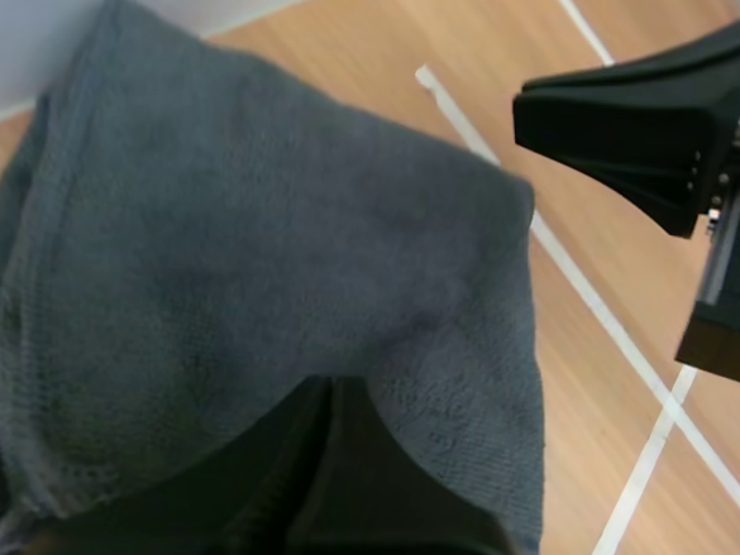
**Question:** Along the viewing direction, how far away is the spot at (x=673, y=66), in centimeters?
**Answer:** 14.9cm

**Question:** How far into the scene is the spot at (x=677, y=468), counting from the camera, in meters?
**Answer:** 0.275m

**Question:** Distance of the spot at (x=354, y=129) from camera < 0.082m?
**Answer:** no

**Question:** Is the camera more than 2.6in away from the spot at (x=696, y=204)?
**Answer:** yes

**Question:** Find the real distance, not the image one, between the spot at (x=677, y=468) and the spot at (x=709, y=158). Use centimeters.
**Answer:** 20.9cm

